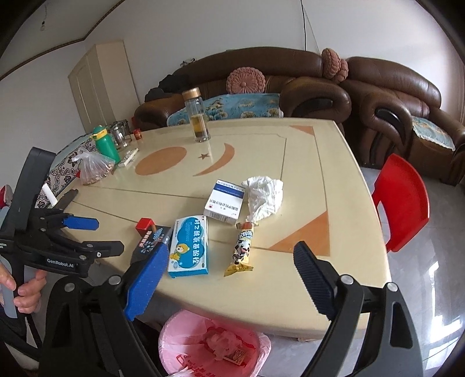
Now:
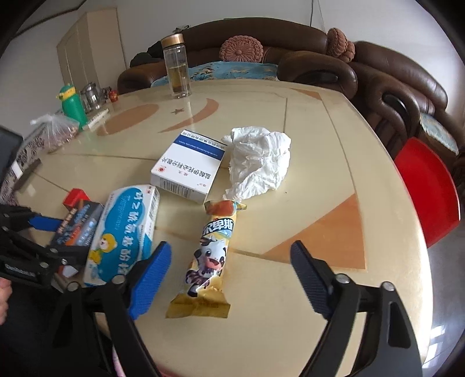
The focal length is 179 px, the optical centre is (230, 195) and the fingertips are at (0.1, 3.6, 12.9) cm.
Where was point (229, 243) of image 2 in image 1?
[251, 242]
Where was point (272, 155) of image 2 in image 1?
[271, 195]
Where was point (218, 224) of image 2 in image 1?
[245, 233]
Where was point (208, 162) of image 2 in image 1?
[236, 200]
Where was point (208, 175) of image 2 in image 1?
[237, 208]
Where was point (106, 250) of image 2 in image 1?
[182, 252]
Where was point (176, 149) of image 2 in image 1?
[216, 193]
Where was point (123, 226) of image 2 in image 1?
[191, 239]
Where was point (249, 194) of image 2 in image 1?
[260, 217]
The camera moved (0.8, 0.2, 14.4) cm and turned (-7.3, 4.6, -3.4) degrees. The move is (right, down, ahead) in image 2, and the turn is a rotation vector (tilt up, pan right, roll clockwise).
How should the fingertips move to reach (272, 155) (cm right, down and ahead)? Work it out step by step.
Match in image 1: (271, 195)
Lens distortion: small
Without the rotation = (271, 195) rotated by (7.3, -4.6, 3.4) degrees = (257, 174)
Parallax in y = 174 − 155 = 19 px
Pixels from centre = 174 − 195 = -21 px
Depth = (focal length × move down − pixels from centre × move ahead) ÷ parallax = (179 × 0.2 − (-21) × 14.4) ÷ 19 = (35.8 − (-302.4)) ÷ 19 = 338.2 ÷ 19 = 17.8 cm
Right of the camera ≈ 4.3 cm
Down from the camera ≈ -4.1 cm
Offset = (right, down, depth) − fingertips = (4.3, -4.1, 17.8) − (0.1, 3.6, 12.9) = (4.2, -7.7, 4.9) cm
Between the fingers? no
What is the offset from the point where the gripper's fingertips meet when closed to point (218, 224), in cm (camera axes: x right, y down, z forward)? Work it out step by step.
Match in image 1: (245, 233)
Lens distortion: small
Without the rotation = (245, 233) rotated by (7.3, -4.6, 3.4) degrees = (229, 210)
Parallax in y = 210 − 224 = -14 px
Pixels from centre = 210 − 195 = 15 px
Depth = (focal length × move down − pixels from centre × move ahead) ÷ parallax = (179 × 0.2 − 15 × 14.4) ÷ (-14) = (35.8 − 216) ÷ (-14) = -180.2 ÷ (-14) = 12.9 cm
Right of the camera = (x − centre x) × depth ÷ focal length = (218 − 230) × 12.9 ÷ 179 = -0.9 cm
Down from the camera = (y − centre y) × depth ÷ focal length = (224 − 195) × 12.9 ÷ 179 = 2.1 cm
Offset = (right, down, depth) − fingertips = (-0.9, 2.1, 12.9) − (0.1, 3.6, 12.9) = (-1.0, -1.5, 0.0) cm
Between the fingers? maybe
